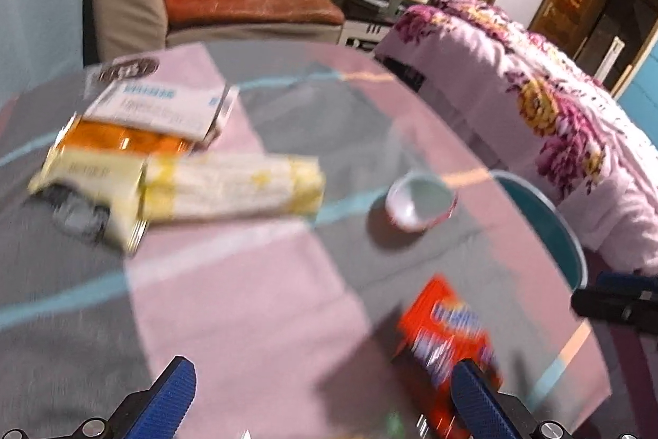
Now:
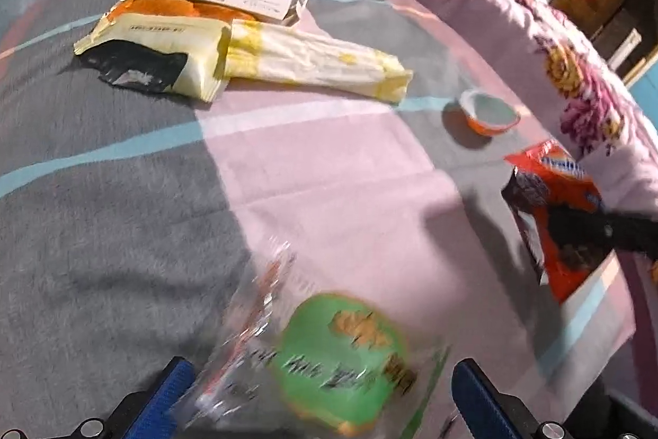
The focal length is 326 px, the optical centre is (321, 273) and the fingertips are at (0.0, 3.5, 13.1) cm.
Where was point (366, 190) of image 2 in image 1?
[266, 331]
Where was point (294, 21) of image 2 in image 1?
[216, 136]
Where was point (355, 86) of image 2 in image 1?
[267, 210]
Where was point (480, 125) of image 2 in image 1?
[404, 226]
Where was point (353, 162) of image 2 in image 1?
[256, 301]
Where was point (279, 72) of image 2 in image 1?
[192, 210]
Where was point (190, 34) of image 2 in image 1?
[114, 177]
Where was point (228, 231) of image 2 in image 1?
[144, 380]
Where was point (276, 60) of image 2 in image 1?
[189, 197]
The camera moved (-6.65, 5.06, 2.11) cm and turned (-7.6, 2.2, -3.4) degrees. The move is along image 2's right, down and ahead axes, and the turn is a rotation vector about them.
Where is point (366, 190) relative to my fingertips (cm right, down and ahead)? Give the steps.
In image 1: (266, 331)
Lens distortion: small
With the camera's turn undone = (266, 331) rotated by (7.6, -2.2, 3.4) degrees = (252, 284)
Shift in x = 252 - 366 = -114 px
Pixels from centre = 252 - 321 = -69 px
Depth = (focal length * move right - pixels from centre * move ahead) / shift = (326 * (-6.65) - (-69) * 2.11) / (-114) = (-2167.9 - (-145.59)) / (-114) = -2022.31 / (-114) = 17.7 cm
Right of the camera ~ 2.5 cm
Down from the camera ~ -4.7 cm
Offset = (right, down, depth) - fingertips = (2.5, -4.7, 17.7) - (0.0, 3.5, 13.1) = (2.5, -8.2, 4.6) cm
Would the fingertips close on that exact spot? no
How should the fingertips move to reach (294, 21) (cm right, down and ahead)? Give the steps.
In image 1: (216, 136)
Lens distortion: large, but it mostly cancels out here
With the camera's turn undone = (216, 136) rotated by (7.6, -2.2, 3.4) degrees = (204, 72)
Shift in x = 204 - 294 = -90 px
Pixels from centre = 204 - 321 = -117 px
Depth = (focal length * move right - pixels from centre * move ahead) / shift = (326 * (-6.65) - (-117) * 2.11) / (-90) = (-2167.9 - (-246.87)) / (-90) = -1921.03 / (-90) = 21.3 cm
Right of the camera ~ -2.3 cm
Down from the camera ~ -21.2 cm
Offset = (right, down, depth) - fingertips = (-2.3, -21.2, 21.3) - (0.0, 3.5, 13.1) = (-2.3, -24.7, 8.2) cm
Would the fingertips close on that exact spot? no
